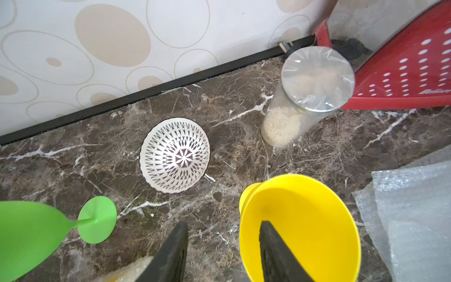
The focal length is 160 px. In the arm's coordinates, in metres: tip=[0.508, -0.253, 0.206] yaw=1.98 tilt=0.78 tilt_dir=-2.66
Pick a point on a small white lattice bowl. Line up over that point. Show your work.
Small white lattice bowl: pixel (174, 154)
Spot straight below the gripper: (231, 207)
Error right in the image ≈ -0.102 m
Error up in the image ≈ 0.084 m
Image right, in the arm's axes = (cos(yaw), sin(yaw)) = (cos(1.98), sin(1.98)) = (-0.398, 0.917)
Image up, in the arm's axes = (-sin(yaw), cos(yaw)) = (-0.917, -0.398)
Move = error right * image right + error up * image up = -0.102 * (-0.398, 0.917) + 0.084 * (-0.917, -0.398) = (-0.036, -0.127) m
Goal = tip + move = (0.508, -0.253) + (-0.036, -0.127) = (0.472, -0.380) m
Length of the move = sqrt((-0.036)^2 + (-0.127)^2) = 0.132 m
Lined up to begin with (within 0.02 m)? 0.132 >= 0.02, so no
